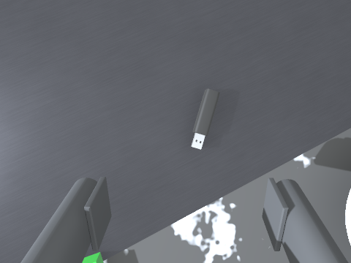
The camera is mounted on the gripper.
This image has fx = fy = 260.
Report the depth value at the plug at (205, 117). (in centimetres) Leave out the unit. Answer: 20.8
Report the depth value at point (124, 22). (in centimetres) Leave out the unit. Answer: 21.5
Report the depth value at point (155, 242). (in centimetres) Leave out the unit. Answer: 21.8
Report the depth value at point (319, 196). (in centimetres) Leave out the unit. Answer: 23.0
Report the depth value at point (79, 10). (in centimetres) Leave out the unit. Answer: 21.2
